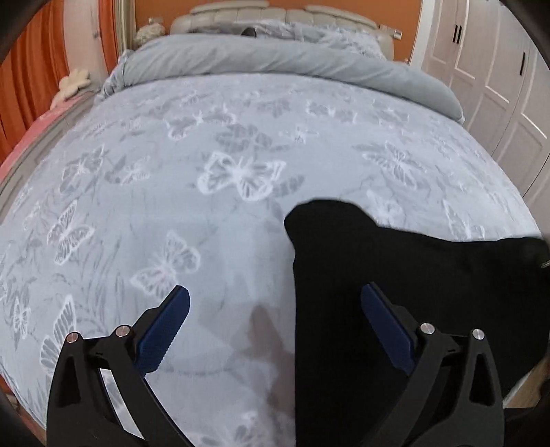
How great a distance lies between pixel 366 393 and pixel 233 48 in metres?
1.000

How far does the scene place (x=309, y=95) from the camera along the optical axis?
500mm

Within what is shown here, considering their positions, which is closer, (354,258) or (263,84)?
(354,258)

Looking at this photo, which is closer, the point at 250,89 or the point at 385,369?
the point at 385,369

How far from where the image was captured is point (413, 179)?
0.969 feet

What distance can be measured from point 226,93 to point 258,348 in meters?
0.584

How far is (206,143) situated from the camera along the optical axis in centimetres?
31.7

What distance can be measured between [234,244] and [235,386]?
0.132m

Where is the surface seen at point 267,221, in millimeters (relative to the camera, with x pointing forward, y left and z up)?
(225, 7, 2)

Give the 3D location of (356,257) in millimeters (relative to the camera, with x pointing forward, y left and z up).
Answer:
(153, -64, -26)

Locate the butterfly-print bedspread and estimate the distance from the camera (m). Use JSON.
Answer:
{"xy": [223, 165], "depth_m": 0.282}

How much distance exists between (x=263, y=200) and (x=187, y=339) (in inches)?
6.59

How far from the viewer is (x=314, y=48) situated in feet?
2.069

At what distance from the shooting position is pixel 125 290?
6.42 inches

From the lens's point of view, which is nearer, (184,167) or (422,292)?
(422,292)

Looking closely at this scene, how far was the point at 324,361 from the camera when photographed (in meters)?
0.111

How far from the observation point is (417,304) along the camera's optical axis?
0.131 metres

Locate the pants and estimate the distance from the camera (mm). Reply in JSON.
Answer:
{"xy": [395, 275], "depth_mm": 144}

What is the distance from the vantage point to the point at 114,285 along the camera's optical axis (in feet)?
0.538
